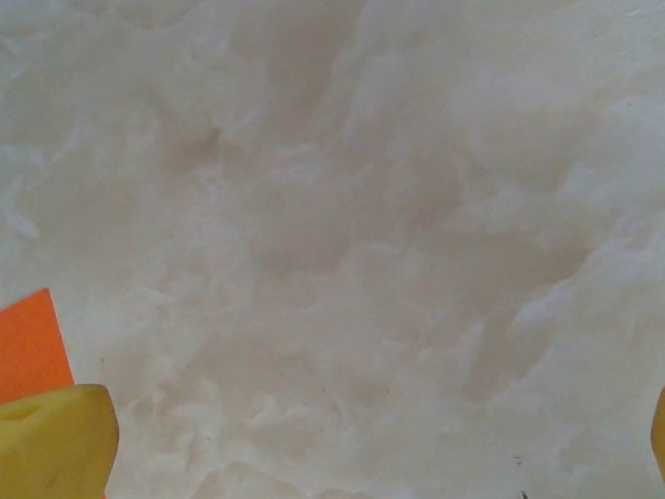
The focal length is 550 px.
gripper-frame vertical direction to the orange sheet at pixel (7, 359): down
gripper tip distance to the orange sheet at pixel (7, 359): 182 mm
